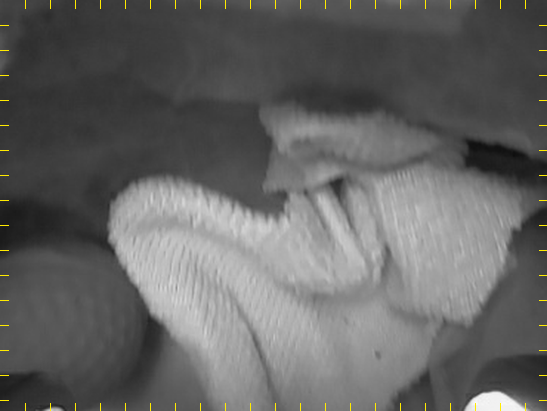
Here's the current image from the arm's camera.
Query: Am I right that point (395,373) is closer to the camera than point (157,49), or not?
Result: no
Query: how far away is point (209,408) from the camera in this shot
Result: 4.7 in
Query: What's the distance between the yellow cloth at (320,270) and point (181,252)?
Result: 1.2 in
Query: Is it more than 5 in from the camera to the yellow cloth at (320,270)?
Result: no
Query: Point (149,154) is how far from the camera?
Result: 4.2 in
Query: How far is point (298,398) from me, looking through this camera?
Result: 4.4 in
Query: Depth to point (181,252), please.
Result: 4.3 in
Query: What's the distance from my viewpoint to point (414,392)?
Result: 4.7 in
